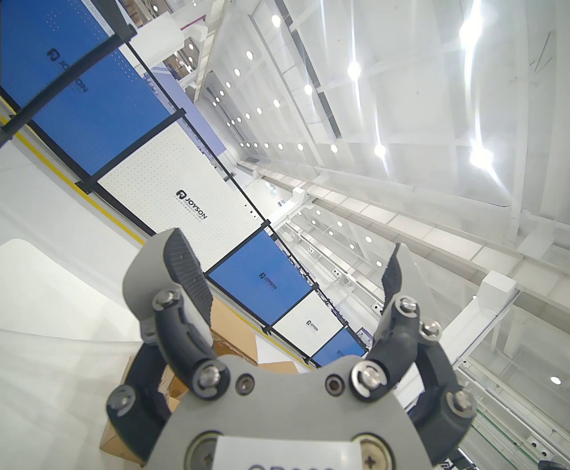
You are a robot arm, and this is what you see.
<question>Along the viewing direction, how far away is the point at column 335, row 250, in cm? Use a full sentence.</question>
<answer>Seen from the camera, the point at column 335, row 250 lies at a depth of 1301.6 centimeters.</answer>
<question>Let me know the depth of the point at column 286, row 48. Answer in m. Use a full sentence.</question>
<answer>The depth of the point at column 286, row 48 is 9.717 meters.</answer>
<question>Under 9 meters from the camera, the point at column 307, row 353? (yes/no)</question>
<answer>yes</answer>
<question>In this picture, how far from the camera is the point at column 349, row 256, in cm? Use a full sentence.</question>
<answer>From the lens, the point at column 349, row 256 is about 1261.9 centimeters away.</answer>
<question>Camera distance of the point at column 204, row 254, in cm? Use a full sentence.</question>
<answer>The depth of the point at column 204, row 254 is 260.1 centimeters.</answer>
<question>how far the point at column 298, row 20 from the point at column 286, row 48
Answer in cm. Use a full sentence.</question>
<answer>A string stretched from the point at column 298, row 20 to the point at column 286, row 48 would measure 146.2 centimeters.</answer>
